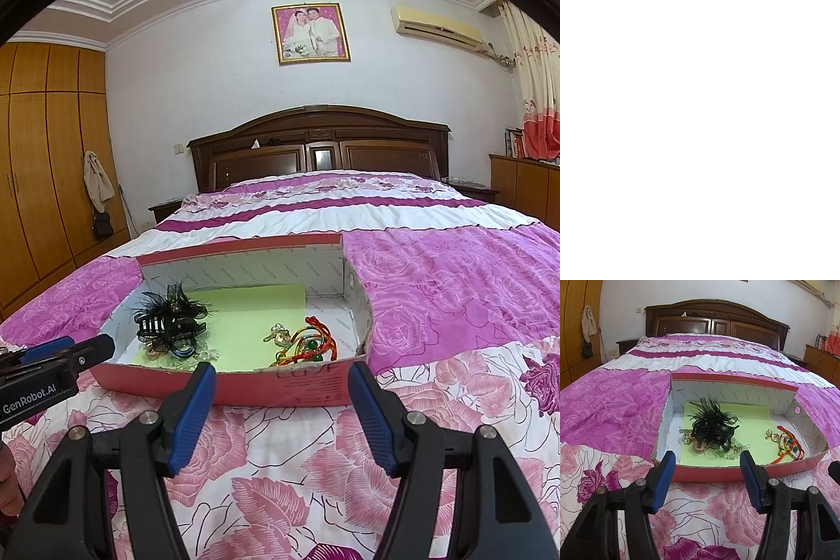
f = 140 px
The depth of the feather clip at [716, 420] is 211 millimeters.
Measured from the camera, the closer of the spot at [733, 399] and the spot at [693, 509] is the spot at [693, 509].
For the spot at [800, 377] versus the spot at [681, 405], closer to the camera is the spot at [681, 405].
